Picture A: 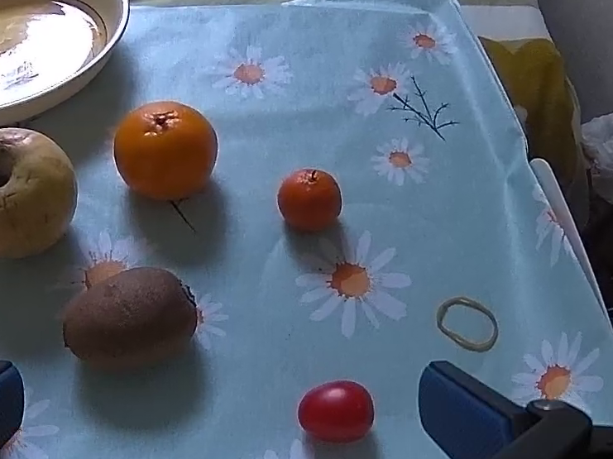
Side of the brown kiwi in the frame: left.
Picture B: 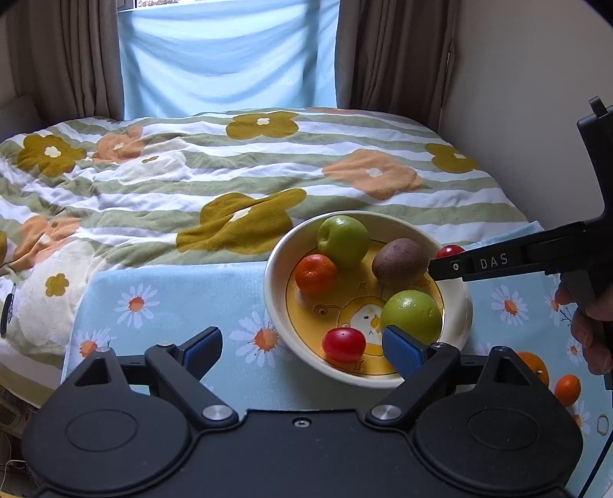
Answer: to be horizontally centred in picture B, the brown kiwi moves left.
